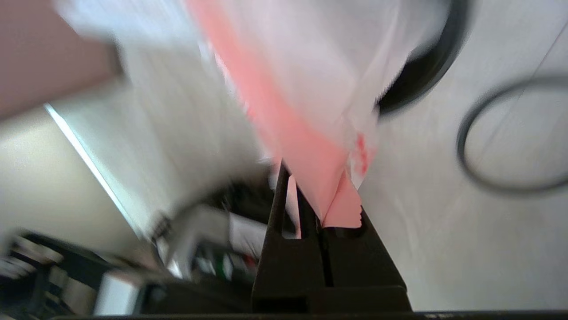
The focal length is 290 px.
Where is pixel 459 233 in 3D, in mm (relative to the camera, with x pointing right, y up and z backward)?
(448, -185, -720)

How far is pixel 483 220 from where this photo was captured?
0.679m

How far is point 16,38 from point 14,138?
0.553m

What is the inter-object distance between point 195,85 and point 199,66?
0.178ft

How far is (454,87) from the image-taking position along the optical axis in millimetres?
556

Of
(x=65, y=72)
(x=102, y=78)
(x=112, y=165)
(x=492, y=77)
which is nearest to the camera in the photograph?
(x=492, y=77)

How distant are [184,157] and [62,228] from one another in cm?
63.5

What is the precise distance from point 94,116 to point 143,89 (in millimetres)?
257

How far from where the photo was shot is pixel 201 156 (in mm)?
860

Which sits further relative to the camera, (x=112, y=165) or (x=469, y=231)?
(x=112, y=165)

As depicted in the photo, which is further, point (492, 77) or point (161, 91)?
point (161, 91)

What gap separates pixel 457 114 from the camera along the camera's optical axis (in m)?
0.579

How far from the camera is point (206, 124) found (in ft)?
2.610

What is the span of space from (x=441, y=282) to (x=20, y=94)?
1.126 meters

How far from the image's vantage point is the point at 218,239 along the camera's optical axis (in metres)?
0.609

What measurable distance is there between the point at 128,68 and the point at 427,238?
36.71 inches

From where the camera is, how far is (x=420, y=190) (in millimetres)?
694

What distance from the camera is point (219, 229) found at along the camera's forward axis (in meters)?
0.598

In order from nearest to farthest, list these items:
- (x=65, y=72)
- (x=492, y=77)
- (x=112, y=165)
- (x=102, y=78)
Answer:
(x=492, y=77) < (x=65, y=72) < (x=102, y=78) < (x=112, y=165)

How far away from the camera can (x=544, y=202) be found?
613mm

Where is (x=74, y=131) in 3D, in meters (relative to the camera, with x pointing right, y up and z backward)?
(-0.731, 0.101, -0.983)

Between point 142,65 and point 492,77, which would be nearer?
point 492,77

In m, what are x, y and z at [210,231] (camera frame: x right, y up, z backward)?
(-0.156, -0.148, -0.602)
